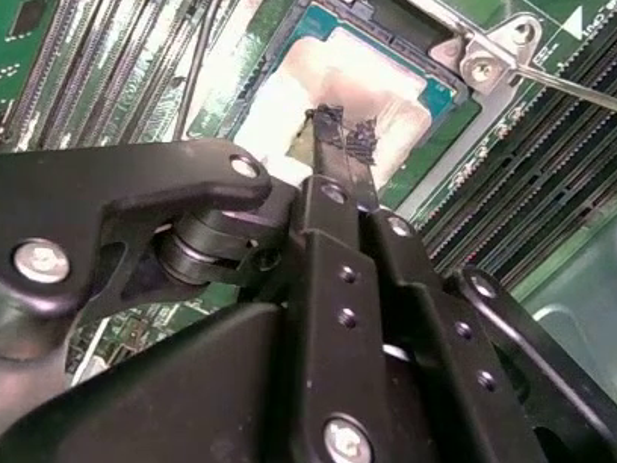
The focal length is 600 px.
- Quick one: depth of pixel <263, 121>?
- 16.0 cm
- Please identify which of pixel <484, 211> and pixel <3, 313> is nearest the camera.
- pixel <3, 313>
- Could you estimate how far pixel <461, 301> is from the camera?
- 10.7 cm
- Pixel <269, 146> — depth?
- 16.4 cm
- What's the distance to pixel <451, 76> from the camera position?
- 15.7 cm
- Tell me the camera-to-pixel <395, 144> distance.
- 16.2 cm
